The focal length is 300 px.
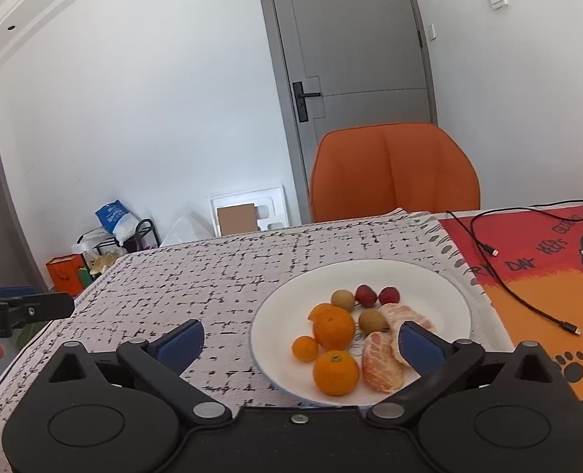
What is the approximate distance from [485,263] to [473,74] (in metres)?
1.071

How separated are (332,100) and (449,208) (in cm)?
109.4

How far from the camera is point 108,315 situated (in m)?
0.403

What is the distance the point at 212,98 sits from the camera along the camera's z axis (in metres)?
1.624

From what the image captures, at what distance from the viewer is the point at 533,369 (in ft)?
0.202

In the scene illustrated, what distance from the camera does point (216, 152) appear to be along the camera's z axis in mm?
1754

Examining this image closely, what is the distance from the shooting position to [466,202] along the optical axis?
0.719 meters

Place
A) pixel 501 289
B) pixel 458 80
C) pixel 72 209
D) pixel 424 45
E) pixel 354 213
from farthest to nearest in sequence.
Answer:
1. pixel 72 209
2. pixel 424 45
3. pixel 458 80
4. pixel 354 213
5. pixel 501 289

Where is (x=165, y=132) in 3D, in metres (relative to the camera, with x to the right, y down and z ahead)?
(-0.790, -0.654, 1.720)

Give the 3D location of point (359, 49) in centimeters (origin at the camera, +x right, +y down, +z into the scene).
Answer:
(36.9, -104.7, 144.5)

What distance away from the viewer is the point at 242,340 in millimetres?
318

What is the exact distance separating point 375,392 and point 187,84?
1.861m

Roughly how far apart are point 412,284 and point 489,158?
1070 mm

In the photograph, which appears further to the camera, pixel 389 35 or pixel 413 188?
pixel 389 35

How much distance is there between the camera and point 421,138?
78.4cm

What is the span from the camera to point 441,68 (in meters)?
1.284

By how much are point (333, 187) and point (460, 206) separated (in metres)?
0.348

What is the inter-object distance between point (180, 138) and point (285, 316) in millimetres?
1718

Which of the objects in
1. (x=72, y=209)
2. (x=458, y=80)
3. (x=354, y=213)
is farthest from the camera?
(x=72, y=209)

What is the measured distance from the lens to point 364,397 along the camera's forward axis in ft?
0.685

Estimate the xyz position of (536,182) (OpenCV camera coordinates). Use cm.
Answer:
(78.7, -18.6, 73.8)

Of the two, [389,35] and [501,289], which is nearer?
[501,289]

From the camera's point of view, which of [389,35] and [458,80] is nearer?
[458,80]
